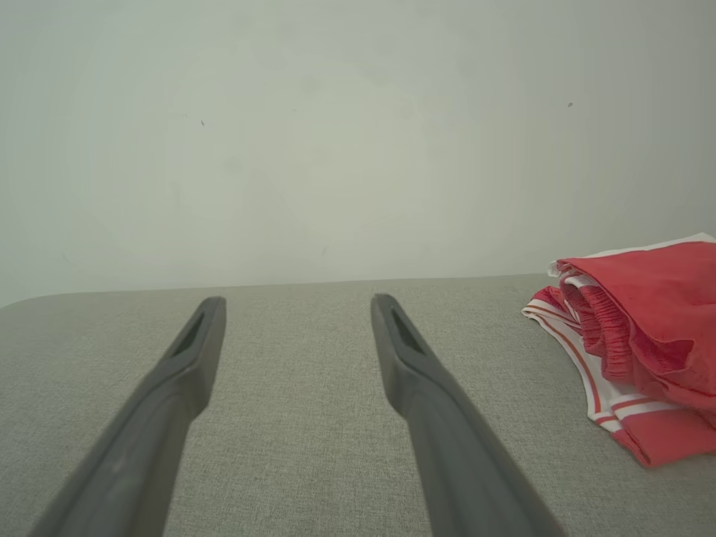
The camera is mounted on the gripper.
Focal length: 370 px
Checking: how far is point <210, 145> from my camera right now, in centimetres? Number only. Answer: 63.3
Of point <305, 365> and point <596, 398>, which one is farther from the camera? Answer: point <305, 365>
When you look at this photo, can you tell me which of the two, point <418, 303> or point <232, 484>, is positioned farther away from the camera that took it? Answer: point <418, 303>
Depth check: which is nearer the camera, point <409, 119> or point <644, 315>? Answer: point <644, 315>
